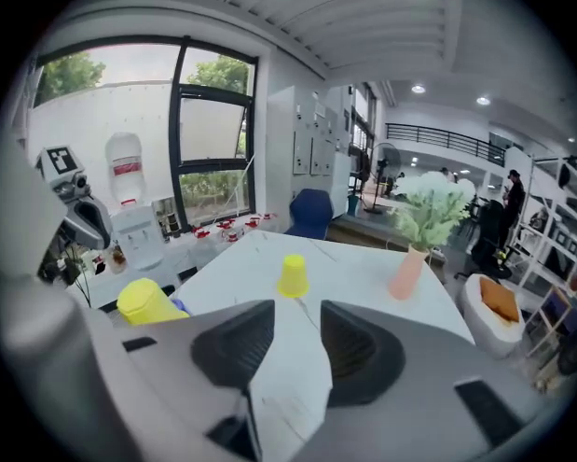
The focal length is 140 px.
closest to lens, the lone yellow cup at (294, 275) or the surface at (262, 176)	The lone yellow cup at (294, 275)
closest to lens, the surface at (286, 301) or the surface at (193, 214)	The surface at (286, 301)
closest to lens, the surface at (379, 315) or the surface at (383, 116)	The surface at (379, 315)
closest to lens, the surface at (419, 282) or the surface at (248, 158)	The surface at (419, 282)
direct distance the surface at (383, 116)–the lone yellow cup at (294, 275)	291 in
